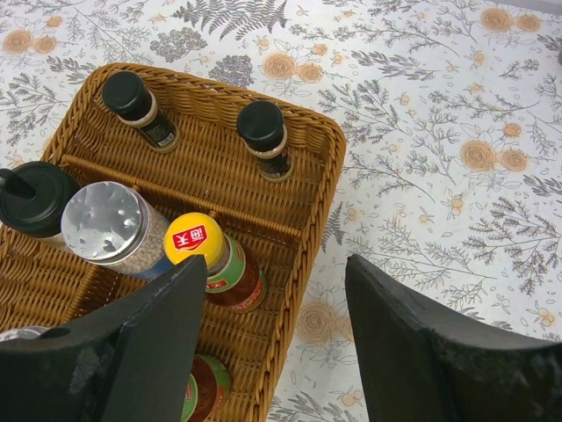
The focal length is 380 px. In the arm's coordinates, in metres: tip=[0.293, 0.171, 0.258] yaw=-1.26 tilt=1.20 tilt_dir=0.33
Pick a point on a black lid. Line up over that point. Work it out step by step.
Black lid: at (38, 188)
Spot straight below the gripper: (287, 307)
Offset right in the picture ≈ -0.202 m
Offset up in the picture ≈ 0.091 m
Picture right, in the arm's axes = (cos(yaw), sin(yaw)) = (cos(-1.26), sin(-1.26)) = (0.306, -0.952)
Picture up, in the arm's axes = (-sin(yaw), cos(yaw)) = (0.952, 0.306)
Move = offset right × picture right + offset up × picture up = -0.202 × (0.306, -0.952) + 0.091 × (0.952, 0.306) = (0.025, 0.220) m
Target = tip + move = (0.293, 0.171) + (0.025, 0.220) = (0.318, 0.391) m
Distance to move = √(0.025² + 0.220²) = 0.221 m
Lined up to begin with (within 0.02 m)? 0.221 ≥ 0.02, so no
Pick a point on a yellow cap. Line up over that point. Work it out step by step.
Yellow cap: at (193, 237)
Spot straight below the gripper: (287, 307)
Offset right in the picture ≈ -0.048 m
Offset up in the picture ≈ 0.026 m
Picture right, in the arm's axes = (cos(yaw), sin(yaw)) = (cos(-1.26), sin(-1.26)) = (0.306, -0.952)
Picture up, in the arm's axes = (-sin(yaw), cos(yaw)) = (0.952, 0.306)
Move = offset right × picture right + offset up × picture up = -0.048 × (0.306, -0.952) + 0.026 × (0.952, 0.306) = (0.010, 0.054) m
Target = tip + move = (0.293, 0.171) + (0.010, 0.054) = (0.303, 0.225) m
Distance to move = √(0.010² + 0.054²) = 0.055 m
Lined up to begin with (within 0.02 m)? 0.055 ≥ 0.02, so no
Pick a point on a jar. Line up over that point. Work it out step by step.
Jar: at (115, 228)
Spot straight below the gripper: (287, 307)
Offset right in the picture ≈ -0.114 m
Offset up in the picture ≈ 0.045 m
Picture right, in the arm's axes = (cos(yaw), sin(yaw)) = (cos(-1.26), sin(-1.26)) = (0.306, -0.952)
Picture up, in the arm's axes = (-sin(yaw), cos(yaw)) = (0.952, 0.306)
Move = offset right × picture right + offset up × picture up = -0.114 × (0.306, -0.952) + 0.045 × (0.952, 0.306) = (0.008, 0.122) m
Target = tip + move = (0.293, 0.171) + (0.008, 0.122) = (0.301, 0.293) m
Distance to move = √(0.008² + 0.122²) = 0.122 m
Lined up to begin with (within 0.02 m)? 0.122 ≥ 0.02, so no
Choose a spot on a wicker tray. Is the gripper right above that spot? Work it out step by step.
Wicker tray: at (32, 287)
Spot straight below the gripper: (287, 307)
Offset right in the picture ≈ -0.270 m
Offset up in the picture ≈ 0.026 m
Picture right, in the arm's axes = (cos(yaw), sin(yaw)) = (cos(-1.26), sin(-1.26)) = (0.306, -0.952)
Picture up, in the arm's axes = (-sin(yaw), cos(yaw)) = (0.952, 0.306)
Move = offset right × picture right + offset up × picture up = -0.270 × (0.306, -0.952) + 0.026 × (0.952, 0.306) = (-0.058, 0.265) m
Target = tip + move = (0.293, 0.171) + (-0.058, 0.265) = (0.235, 0.436) m
Distance to move = √((-0.058)² + 0.265²) = 0.271 m
Lined up (within 0.02 m)? 0.271 ≥ 0.02, so no
